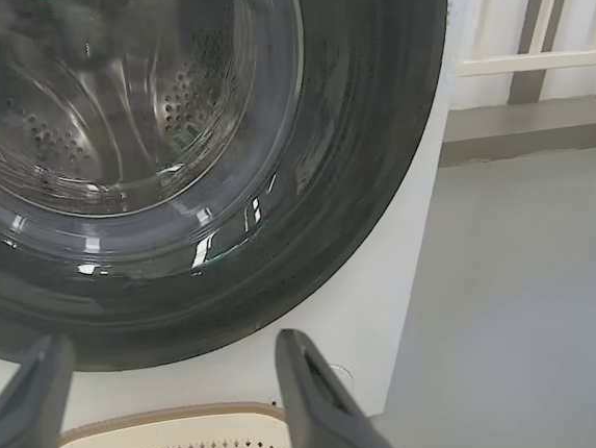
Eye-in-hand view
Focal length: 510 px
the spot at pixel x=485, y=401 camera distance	28.4 inches
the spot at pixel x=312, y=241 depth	17.2 inches
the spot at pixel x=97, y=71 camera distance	15.2 inches
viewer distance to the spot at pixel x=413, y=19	14.8 inches
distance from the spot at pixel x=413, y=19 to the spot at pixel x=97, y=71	9.1 inches
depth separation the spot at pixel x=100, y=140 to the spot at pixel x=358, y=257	4.3 inches
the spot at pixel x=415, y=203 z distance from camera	20.4 inches
